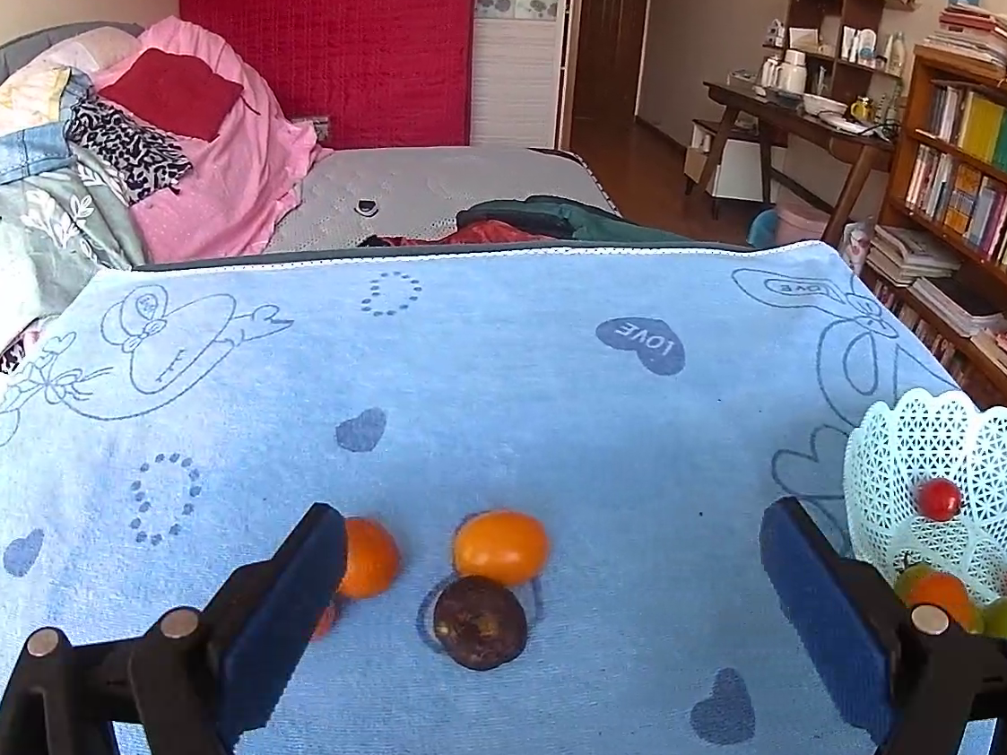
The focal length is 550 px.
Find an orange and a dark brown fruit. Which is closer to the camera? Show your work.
Orange: at (499, 546), depth: about 23.2 cm
Dark brown fruit: at (480, 622), depth: about 20.6 cm
Comparison: 20.6 < 23.2
Answer: dark brown fruit
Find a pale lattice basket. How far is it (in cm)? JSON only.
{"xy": [1000, 470], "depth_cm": 27.5}
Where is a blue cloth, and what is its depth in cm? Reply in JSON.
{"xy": [560, 389], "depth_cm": 36.3}
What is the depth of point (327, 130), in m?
2.66
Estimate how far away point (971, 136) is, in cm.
124.4
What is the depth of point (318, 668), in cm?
19.5
